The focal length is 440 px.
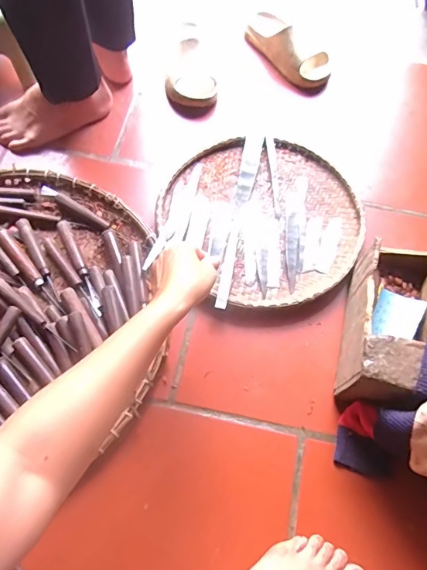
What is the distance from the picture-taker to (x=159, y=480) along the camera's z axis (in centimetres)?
55.8

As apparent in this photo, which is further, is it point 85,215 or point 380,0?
point 380,0

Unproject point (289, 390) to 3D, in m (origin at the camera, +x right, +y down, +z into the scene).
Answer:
(0.108, 0.149, 0.620)

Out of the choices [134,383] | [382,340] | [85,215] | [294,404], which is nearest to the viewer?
[134,383]

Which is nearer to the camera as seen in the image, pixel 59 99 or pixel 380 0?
pixel 59 99

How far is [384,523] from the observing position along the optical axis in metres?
0.549

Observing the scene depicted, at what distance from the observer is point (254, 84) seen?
0.840 metres

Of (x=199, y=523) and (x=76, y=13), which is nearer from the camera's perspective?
(x=199, y=523)

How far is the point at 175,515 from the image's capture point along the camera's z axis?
545 mm

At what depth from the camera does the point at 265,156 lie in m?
0.782

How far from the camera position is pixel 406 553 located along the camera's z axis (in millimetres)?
541

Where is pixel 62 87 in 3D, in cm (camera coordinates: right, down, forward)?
(-25.3, -33.0, 73.1)

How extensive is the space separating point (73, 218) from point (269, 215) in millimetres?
328

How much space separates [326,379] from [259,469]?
6.19 inches

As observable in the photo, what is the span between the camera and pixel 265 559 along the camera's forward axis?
513 mm

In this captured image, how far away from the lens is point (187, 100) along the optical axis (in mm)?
818

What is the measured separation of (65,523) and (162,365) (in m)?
0.224

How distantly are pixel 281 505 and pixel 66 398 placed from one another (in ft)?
1.093

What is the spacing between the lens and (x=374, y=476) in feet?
1.866

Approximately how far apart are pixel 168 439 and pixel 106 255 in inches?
11.90

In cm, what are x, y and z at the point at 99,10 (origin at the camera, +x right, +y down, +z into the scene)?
(-18.7, -44.9, 71.7)

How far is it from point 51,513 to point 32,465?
0.041 meters

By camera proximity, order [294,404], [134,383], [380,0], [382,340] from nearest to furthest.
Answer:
1. [134,383]
2. [382,340]
3. [294,404]
4. [380,0]
